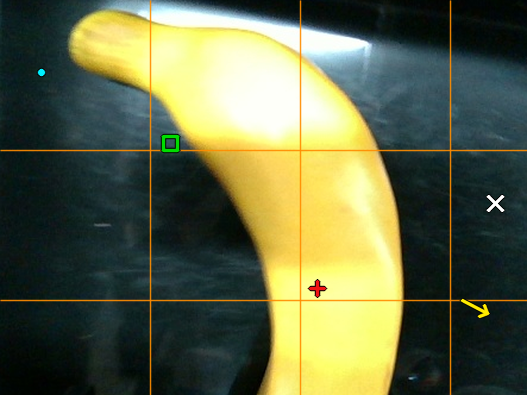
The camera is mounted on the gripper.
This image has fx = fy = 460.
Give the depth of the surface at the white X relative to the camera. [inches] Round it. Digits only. 5
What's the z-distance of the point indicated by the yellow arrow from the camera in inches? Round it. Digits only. 6
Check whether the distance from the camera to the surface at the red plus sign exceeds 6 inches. no
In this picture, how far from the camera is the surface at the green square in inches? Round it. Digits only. 5
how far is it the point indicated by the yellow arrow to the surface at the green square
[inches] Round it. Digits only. 4
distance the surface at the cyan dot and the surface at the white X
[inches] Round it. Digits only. 6
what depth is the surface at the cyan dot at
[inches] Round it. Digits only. 5
